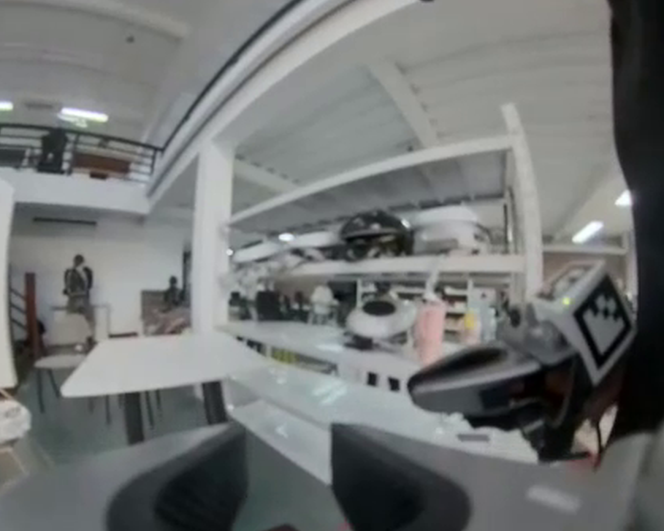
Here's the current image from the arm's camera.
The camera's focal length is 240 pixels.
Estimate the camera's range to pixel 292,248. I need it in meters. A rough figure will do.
1.32 m
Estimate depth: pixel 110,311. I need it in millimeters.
3245 mm
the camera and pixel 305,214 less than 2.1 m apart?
Yes
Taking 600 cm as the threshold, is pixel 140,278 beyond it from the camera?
No
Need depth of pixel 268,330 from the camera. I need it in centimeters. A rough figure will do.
155 cm
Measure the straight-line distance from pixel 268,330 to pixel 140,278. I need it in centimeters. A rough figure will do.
408 cm
